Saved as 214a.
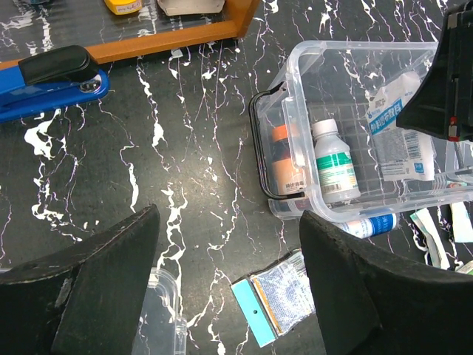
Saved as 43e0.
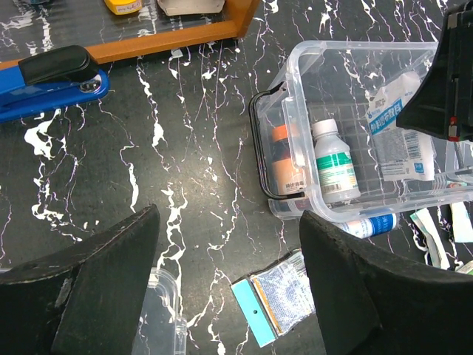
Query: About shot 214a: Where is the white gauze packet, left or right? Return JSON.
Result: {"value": "right"}
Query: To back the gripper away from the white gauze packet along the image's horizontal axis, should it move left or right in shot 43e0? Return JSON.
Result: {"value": "left"}
